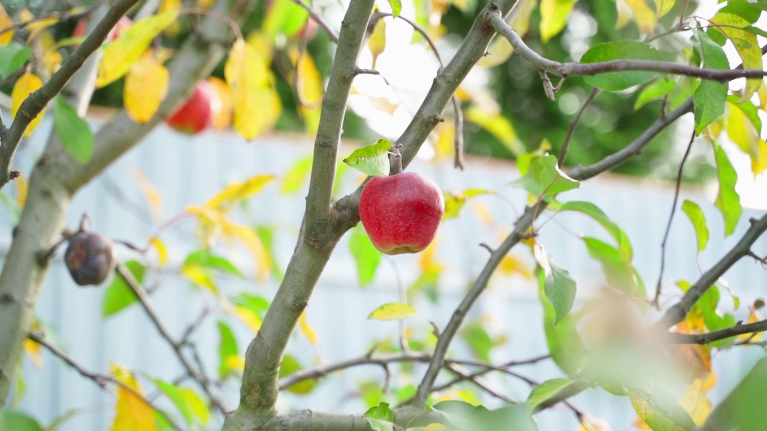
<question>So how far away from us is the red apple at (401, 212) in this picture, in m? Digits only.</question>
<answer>0.774</answer>
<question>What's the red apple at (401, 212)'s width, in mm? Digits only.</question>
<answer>63</answer>
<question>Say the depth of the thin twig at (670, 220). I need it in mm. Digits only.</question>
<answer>910</answer>
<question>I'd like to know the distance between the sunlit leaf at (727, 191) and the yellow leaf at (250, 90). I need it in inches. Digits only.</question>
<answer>19.0</answer>
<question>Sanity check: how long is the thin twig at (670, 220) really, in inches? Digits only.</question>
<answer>6.2</answer>
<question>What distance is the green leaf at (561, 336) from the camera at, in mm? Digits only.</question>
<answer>942</answer>
